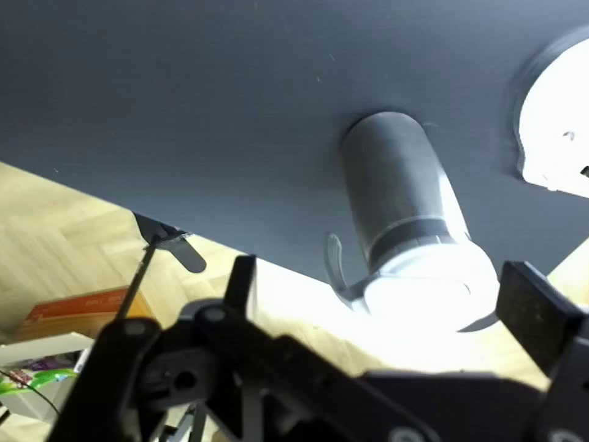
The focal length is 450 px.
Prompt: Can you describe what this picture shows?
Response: A black gripper reaches toward a grey cylindrical object with a pale, brightly lit end on a dark surface, with a light wood-patterned floor and a box of items below.

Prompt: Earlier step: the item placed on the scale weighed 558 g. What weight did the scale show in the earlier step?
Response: The scale showed 558 g.

Prompt: Is the distance from the camera to the point at [434, 288] greater than the distance to the point at [355, 279]?
Response: nope

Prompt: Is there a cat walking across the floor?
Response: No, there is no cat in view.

Prompt: is the point at [112, 358] further away than 60 millimeters from cam
Response: yep

Prompt: In this picture, how far from the camera is the point at [419, 179]?
Response: about 370 millimeters

Prompt: The point at [583, 247] or the point at [548, 163], farther from camera?
Response: the point at [583, 247]

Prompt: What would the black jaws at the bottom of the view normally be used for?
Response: Gripping and picking up objects.

